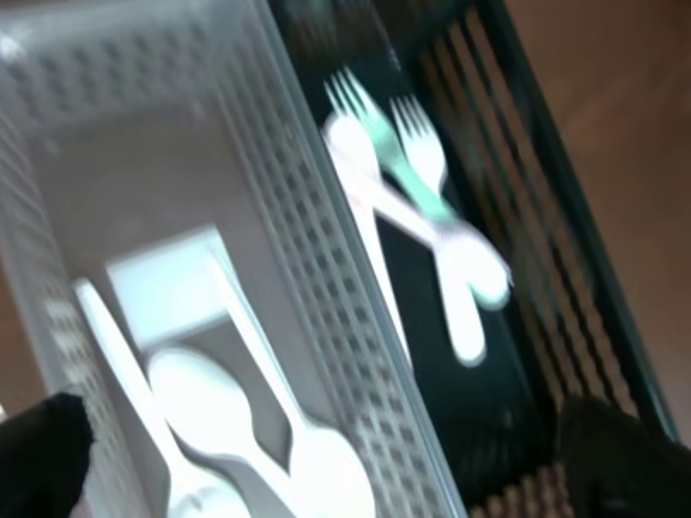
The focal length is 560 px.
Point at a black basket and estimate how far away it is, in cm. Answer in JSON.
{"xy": [395, 16], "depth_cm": 32.0}
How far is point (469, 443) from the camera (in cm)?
32.3
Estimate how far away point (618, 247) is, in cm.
38.6
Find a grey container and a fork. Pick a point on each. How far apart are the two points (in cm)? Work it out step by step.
Grey container: pixel (137, 130), depth ~ 29.8 cm
Fork: pixel (423, 147), depth ~ 33.2 cm
Gap in the image plane ~ 16.0 cm
Depth gap = 33.2 - 29.8 = 3.4 cm
Distance = sqrt(gap in the image plane**2 + depth gap**2) = sqrt(16.0**2 + 3.4**2) = 16.4 cm
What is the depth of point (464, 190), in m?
0.338
